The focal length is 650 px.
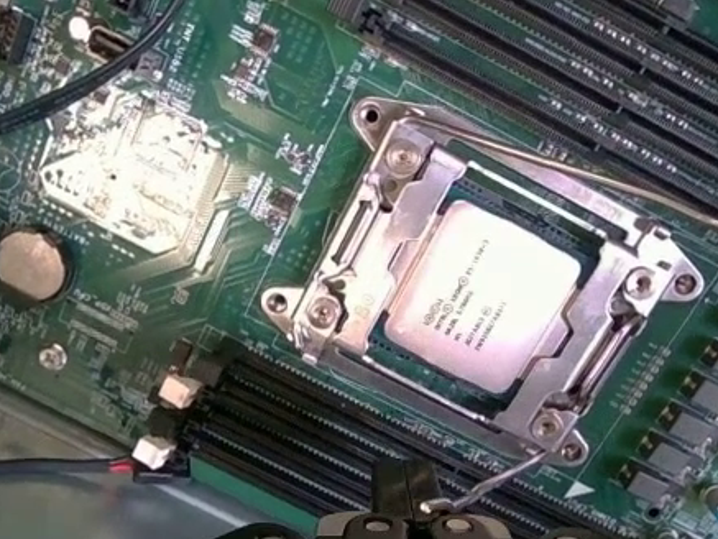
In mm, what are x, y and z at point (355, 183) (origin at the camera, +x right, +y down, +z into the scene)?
(-1, -23, 173)

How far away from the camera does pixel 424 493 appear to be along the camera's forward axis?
5.14 inches

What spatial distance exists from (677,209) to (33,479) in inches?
7.37

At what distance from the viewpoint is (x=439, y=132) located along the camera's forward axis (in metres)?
0.166

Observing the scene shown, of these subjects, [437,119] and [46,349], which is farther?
[46,349]

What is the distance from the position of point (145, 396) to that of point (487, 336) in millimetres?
102

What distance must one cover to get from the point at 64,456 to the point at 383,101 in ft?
0.440

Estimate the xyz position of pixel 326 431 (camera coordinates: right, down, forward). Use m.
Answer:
(-0.009, 0.046, 0.183)

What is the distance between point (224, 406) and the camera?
18.7 cm

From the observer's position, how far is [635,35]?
0.159 metres

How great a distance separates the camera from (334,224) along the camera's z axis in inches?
6.93

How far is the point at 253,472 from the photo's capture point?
0.187 meters

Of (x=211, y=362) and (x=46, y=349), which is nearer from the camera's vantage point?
(x=211, y=362)

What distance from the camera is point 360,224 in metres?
0.168

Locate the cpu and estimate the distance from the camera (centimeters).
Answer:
(485,308), 16.9 centimeters

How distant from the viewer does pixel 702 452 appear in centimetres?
18.2
